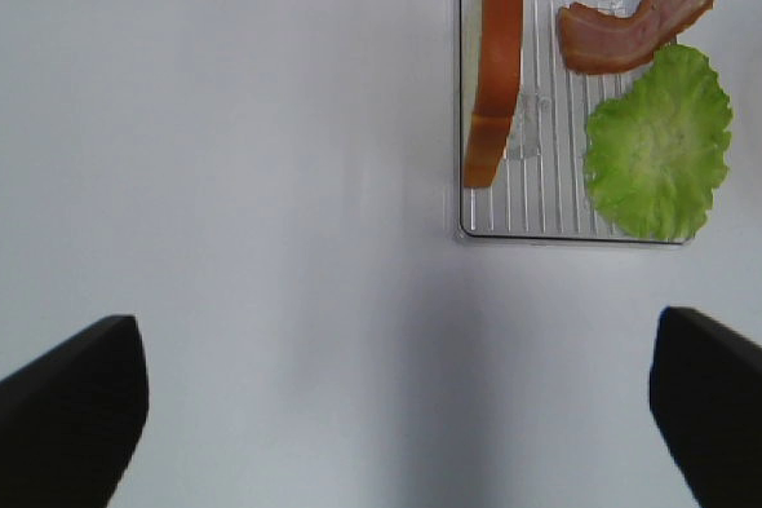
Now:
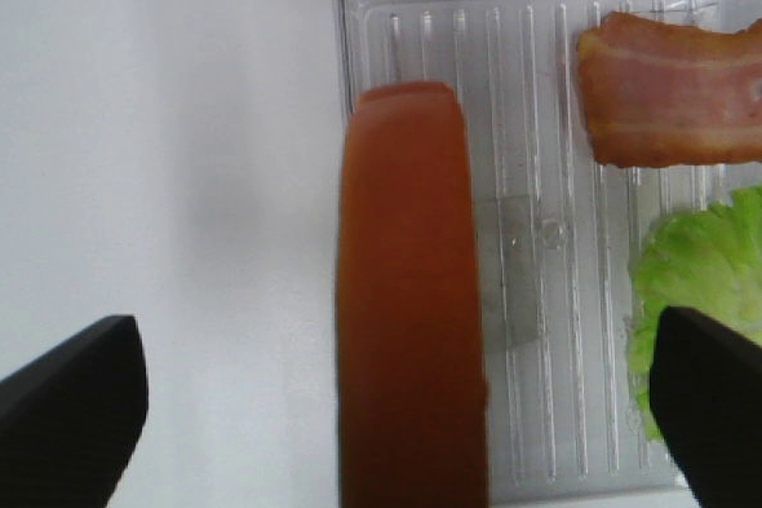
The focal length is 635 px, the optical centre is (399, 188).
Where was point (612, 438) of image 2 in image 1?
[576, 213]
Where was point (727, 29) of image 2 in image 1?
[628, 15]
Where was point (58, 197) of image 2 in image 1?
[303, 61]
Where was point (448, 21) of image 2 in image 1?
hidden
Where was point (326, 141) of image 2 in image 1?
[433, 50]
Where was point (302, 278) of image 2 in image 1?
[416, 112]
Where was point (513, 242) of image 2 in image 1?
[524, 107]
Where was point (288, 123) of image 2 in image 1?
[416, 40]
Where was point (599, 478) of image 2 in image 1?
[569, 234]
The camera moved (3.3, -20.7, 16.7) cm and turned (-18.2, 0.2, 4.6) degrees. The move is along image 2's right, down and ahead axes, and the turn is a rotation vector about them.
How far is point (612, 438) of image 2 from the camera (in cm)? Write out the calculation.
Same point in image 1: (576, 213)
Lens distortion: small
Without the rotation = (576, 213) rotated by (18.2, -0.2, -4.6) degrees = (574, -8)
Disparity in y = -8 - 438 = -446 px
Pixels from centre = -8 - 188 = -196 px
Depth = (focal length * move down - pixels from centre * move ahead) / disparity = (635 * (-20.7) - (-196) * 16.7) / (-446) = (-13144.5 - (-3273.2)) / (-446) = -9871.3 / (-446) = 22.1 cm
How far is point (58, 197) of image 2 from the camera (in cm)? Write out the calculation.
Same point in image 1: (303, 61)
Lens distortion: small
Without the rotation = (303, 61) rotated by (18.2, -0.2, -4.6) degrees = (269, -161)
Disparity in y = -161 - 197 = -358 px
Pixels from centre = -161 - 188 = -349 px
Depth = (focal length * move down - pixels from centre * move ahead) / disparity = (635 * (-20.7) - (-349) * 16.7) / (-358) = (-13144.5 - (-5828.3)) / (-358) = -7316.2 / (-358) = 20.4 cm
